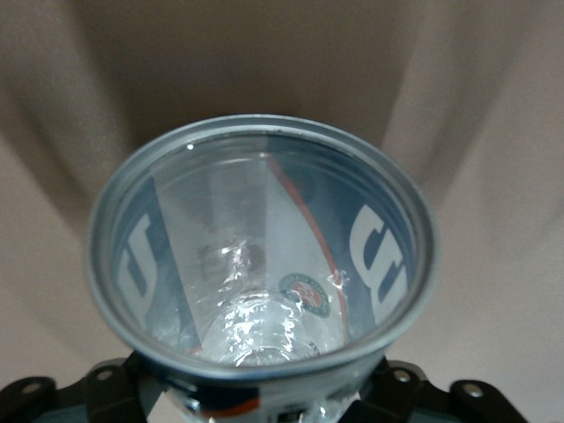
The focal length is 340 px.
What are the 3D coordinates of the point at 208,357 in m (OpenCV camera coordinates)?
(-0.038, 0.071, 0.169)

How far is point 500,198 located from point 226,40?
11.8cm

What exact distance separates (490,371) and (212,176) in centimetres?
32.3

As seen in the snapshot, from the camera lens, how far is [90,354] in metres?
0.204

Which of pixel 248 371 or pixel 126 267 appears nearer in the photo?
pixel 248 371

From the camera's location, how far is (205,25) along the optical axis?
3.14 inches

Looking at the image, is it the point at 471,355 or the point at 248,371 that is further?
the point at 471,355

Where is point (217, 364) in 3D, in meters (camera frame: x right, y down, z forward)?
(-0.013, 0.029, 0.066)

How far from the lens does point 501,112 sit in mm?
105

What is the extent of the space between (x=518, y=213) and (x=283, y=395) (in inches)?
5.01

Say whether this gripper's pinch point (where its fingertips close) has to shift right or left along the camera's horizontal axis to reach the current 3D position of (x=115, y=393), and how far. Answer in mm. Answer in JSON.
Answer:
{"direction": "left", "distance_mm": 38}

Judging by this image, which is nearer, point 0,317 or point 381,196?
point 381,196

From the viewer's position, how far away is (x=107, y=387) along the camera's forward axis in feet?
0.332

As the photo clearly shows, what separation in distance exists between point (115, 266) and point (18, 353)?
16.8 centimetres

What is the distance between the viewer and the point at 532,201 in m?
0.137

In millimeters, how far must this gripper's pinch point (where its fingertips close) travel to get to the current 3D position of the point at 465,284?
112

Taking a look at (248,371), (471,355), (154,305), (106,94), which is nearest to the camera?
(248,371)

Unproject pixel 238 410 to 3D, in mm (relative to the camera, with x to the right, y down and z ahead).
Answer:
(-10, 43, 74)

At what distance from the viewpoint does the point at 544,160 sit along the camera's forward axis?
0.398ft

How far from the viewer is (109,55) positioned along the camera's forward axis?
0.083 meters

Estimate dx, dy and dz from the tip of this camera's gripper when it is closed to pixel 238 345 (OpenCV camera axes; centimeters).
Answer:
(-1.4, 0.5, 1.2)

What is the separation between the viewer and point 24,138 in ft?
0.317

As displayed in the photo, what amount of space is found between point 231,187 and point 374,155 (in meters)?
0.047

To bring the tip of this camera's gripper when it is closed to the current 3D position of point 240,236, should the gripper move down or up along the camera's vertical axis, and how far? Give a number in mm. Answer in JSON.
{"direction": "up", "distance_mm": 54}

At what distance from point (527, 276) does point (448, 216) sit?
0.083 meters

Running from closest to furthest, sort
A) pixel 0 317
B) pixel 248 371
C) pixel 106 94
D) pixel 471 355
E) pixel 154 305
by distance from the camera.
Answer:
1. pixel 248 371
2. pixel 106 94
3. pixel 154 305
4. pixel 0 317
5. pixel 471 355

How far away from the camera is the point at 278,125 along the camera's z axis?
0.098 meters
